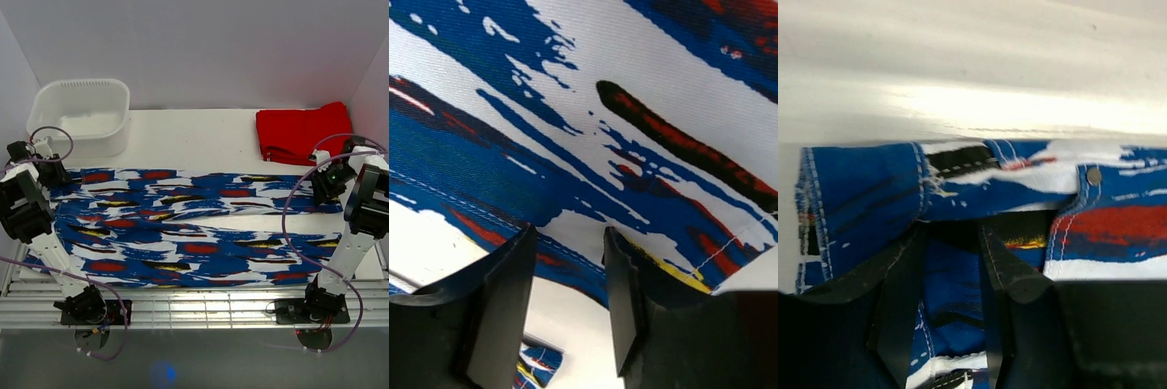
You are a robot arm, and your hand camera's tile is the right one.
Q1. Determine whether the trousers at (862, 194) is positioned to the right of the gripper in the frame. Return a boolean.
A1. false

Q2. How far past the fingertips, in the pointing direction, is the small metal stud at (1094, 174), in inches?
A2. around 0.9 in

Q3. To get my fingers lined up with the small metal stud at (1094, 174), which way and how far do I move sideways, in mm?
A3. right by 68 mm

